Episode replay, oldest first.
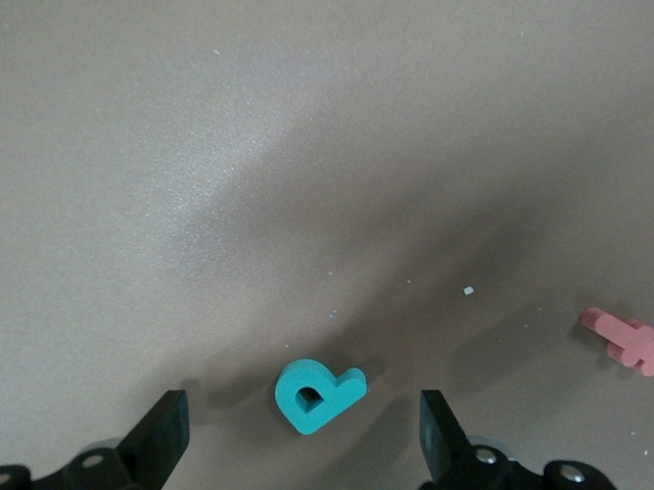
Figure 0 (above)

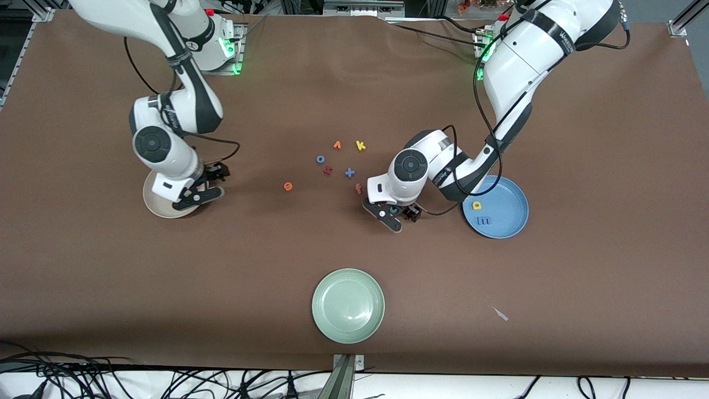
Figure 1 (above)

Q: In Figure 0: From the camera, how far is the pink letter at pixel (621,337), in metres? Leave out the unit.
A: 0.150
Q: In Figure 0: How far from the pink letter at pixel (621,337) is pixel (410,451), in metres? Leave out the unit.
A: 0.093
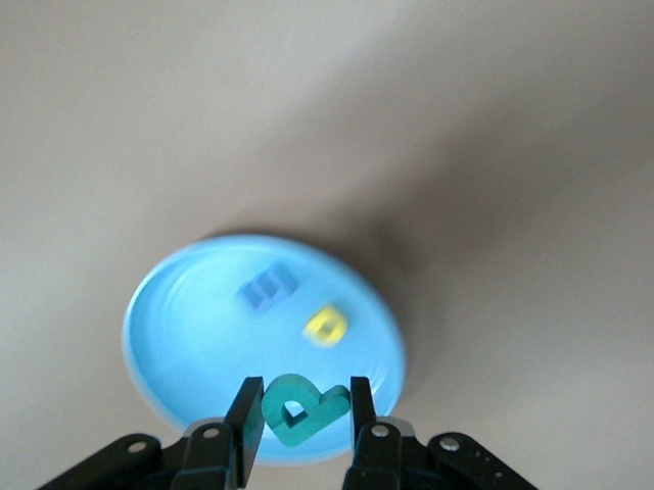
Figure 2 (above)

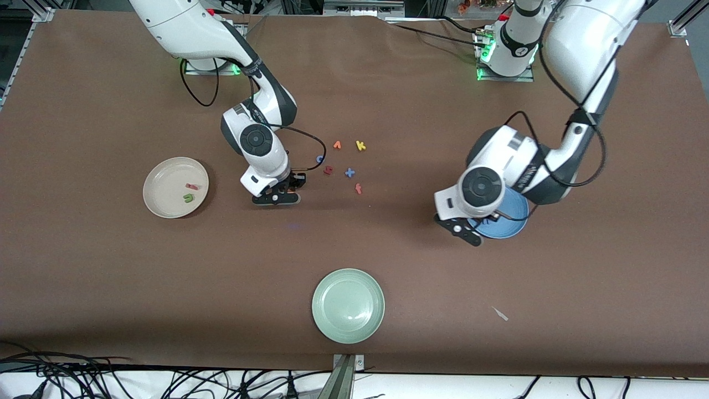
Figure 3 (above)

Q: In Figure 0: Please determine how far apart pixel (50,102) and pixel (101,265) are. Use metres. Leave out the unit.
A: 0.060
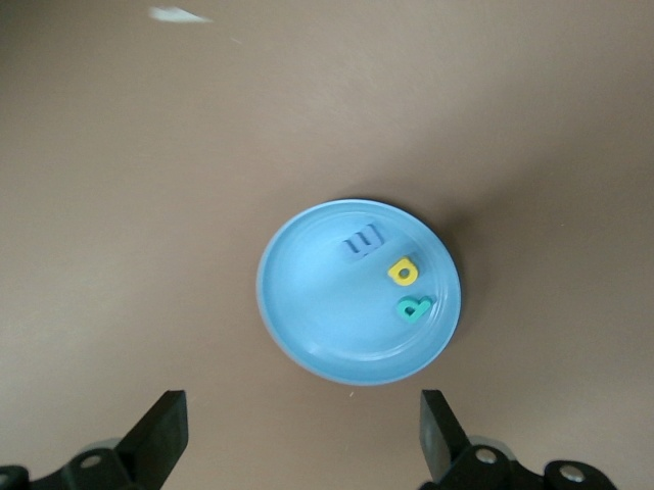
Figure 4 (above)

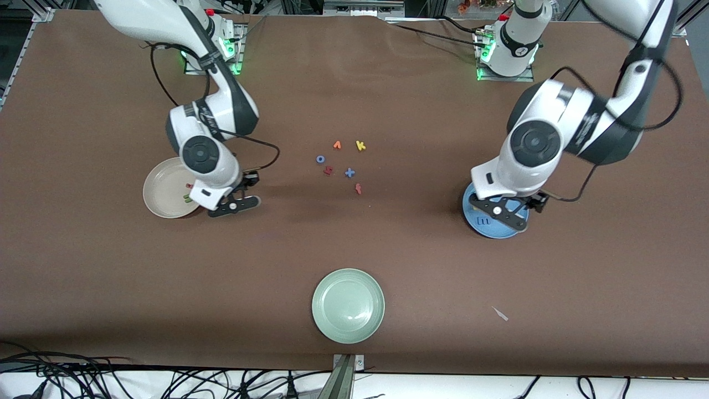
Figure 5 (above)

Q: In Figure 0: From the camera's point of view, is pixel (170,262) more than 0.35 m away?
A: No.
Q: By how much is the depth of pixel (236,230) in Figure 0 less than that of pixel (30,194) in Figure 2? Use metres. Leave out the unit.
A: 0.121
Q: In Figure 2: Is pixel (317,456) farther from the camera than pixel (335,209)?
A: Yes.
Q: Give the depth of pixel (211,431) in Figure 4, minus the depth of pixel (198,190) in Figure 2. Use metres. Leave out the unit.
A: 0.255
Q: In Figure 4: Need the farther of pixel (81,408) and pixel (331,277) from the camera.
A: pixel (81,408)
